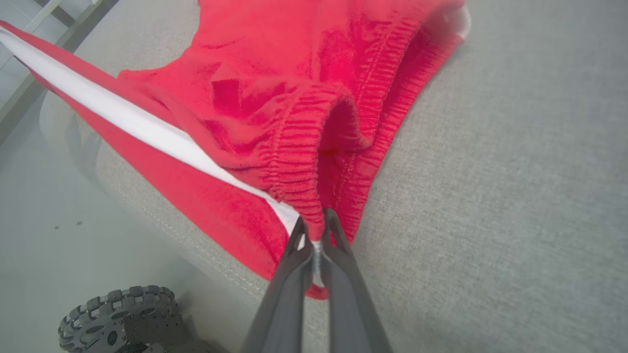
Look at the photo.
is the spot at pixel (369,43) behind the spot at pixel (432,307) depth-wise Yes
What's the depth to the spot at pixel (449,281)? From the viewpoint of this photo, the spot at pixel (449,281) is 0.099 m away.
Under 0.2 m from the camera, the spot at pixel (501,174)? Yes
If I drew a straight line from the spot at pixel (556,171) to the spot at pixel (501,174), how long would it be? The segment joining the spot at pixel (556,171) and the spot at pixel (501,174) has a length of 0.020 m.
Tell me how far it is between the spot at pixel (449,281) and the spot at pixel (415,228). From the spot at pixel (449,281) to the spot at pixel (415,228) it is 0.025 m.
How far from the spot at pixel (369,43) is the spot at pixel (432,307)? As the crow flies, the spot at pixel (432,307) to the spot at pixel (369,43) is 0.128 m.
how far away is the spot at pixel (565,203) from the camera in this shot From the lens, the spot at pixel (565,203) is about 0.092 m away.
